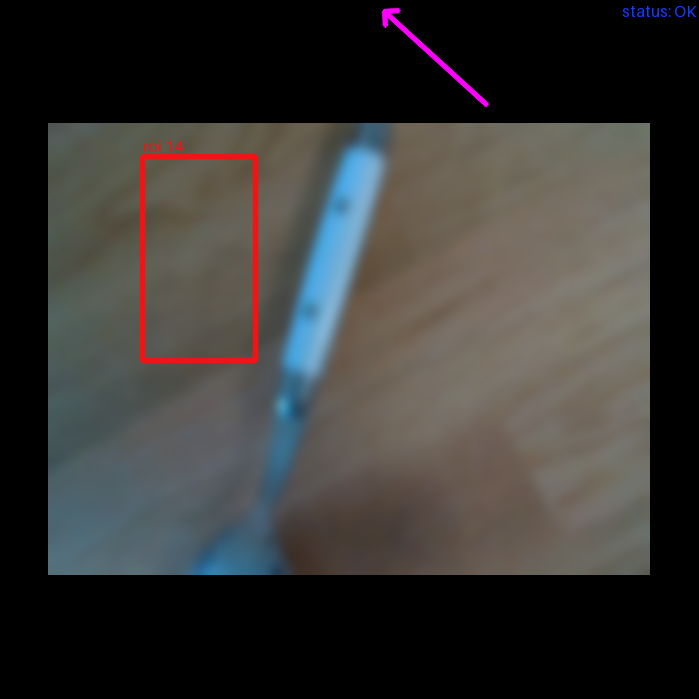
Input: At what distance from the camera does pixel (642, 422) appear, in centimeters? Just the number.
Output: 20.0
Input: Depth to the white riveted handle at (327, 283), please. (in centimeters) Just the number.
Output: 19.7
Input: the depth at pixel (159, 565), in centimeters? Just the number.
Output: 21.6
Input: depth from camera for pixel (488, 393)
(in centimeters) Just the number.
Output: 20.7
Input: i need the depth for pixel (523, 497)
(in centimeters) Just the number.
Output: 20.3
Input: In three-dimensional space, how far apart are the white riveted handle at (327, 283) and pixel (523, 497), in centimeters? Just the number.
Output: 9.5
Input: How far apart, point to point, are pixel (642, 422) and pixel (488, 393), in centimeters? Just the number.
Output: 4.9
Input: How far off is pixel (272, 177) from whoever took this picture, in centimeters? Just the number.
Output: 22.3
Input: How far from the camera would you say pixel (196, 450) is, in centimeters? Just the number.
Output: 21.8
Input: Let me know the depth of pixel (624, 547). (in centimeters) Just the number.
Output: 19.8
